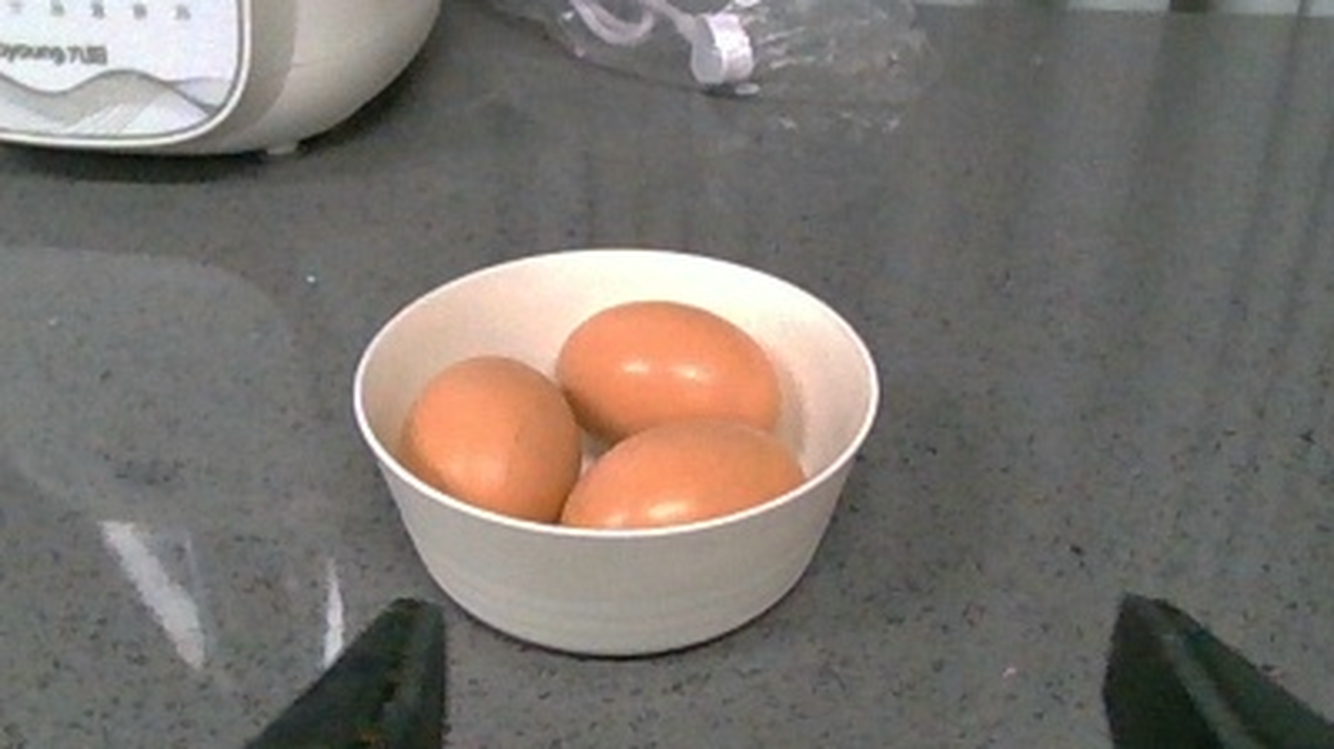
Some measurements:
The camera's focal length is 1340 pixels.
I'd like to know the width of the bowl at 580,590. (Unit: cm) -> 10.8 cm.
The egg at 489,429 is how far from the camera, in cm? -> 29.6 cm.
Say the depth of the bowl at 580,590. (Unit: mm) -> 268 mm.
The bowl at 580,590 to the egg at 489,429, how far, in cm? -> 4.6 cm.
